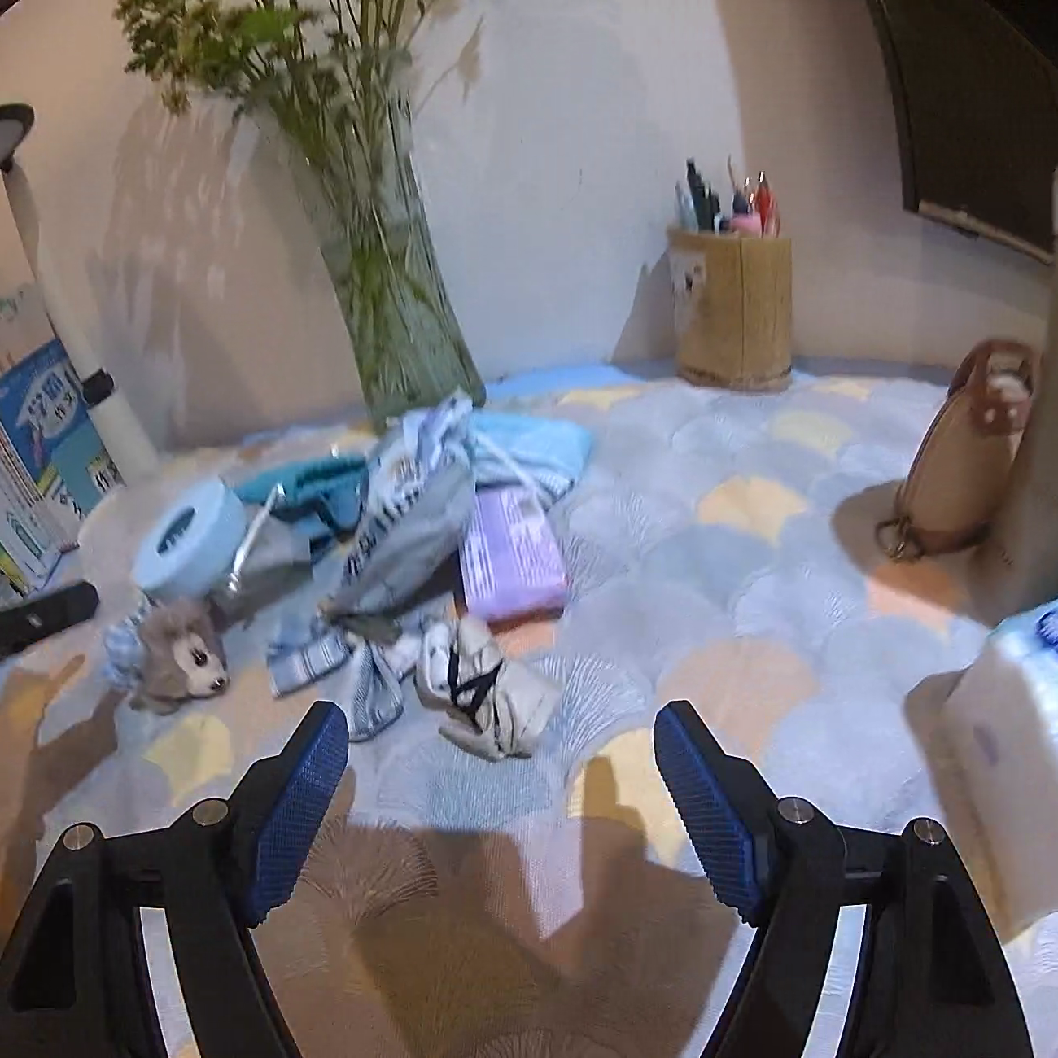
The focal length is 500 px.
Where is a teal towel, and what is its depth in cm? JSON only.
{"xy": [312, 492], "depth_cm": 25.2}
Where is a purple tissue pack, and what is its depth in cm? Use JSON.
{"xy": [511, 554], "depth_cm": 20.2}
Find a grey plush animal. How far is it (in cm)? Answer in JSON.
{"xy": [182, 651], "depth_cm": 18.9}
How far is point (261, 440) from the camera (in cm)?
43.2
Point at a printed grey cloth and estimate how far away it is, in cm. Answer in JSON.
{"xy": [403, 530], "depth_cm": 17.8}
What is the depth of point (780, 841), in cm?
6.4
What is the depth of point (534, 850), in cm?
13.6
